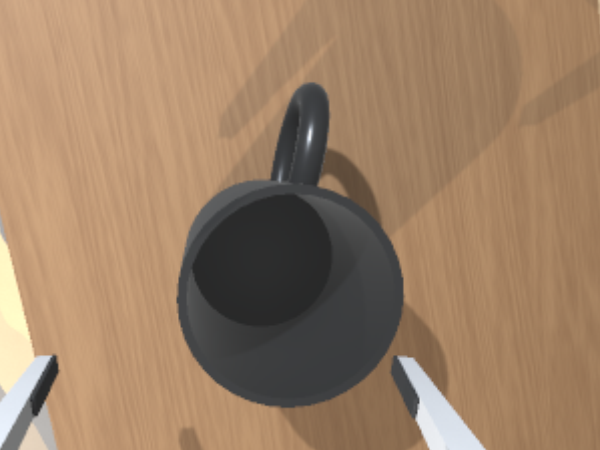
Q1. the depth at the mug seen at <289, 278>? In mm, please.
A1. 237 mm.

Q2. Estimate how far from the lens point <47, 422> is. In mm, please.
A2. 228 mm.

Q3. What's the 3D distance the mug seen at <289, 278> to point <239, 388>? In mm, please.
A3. 84 mm.

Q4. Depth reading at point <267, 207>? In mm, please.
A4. 232 mm.

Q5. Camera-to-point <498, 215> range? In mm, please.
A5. 258 mm.

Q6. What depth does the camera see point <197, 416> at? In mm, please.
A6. 240 mm.

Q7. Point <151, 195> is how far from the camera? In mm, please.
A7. 225 mm.

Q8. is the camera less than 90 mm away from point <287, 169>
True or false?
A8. False.

